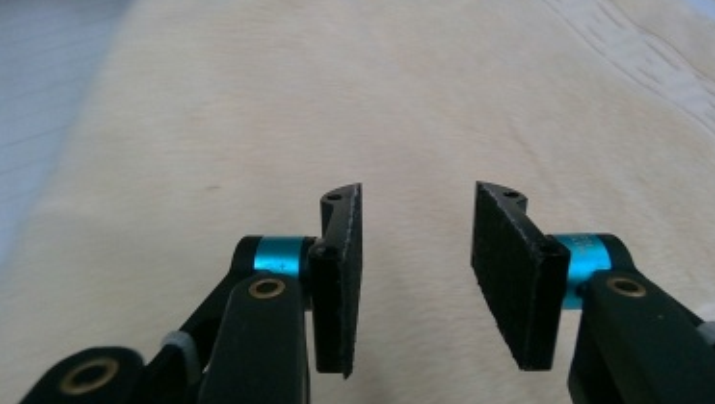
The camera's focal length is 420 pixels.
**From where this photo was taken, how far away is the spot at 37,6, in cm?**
31.3

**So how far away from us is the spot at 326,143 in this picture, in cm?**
22.3

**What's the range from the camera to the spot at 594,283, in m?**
0.068

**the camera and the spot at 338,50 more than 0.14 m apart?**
yes

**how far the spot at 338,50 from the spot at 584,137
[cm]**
15.5

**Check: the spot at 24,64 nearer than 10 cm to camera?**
no

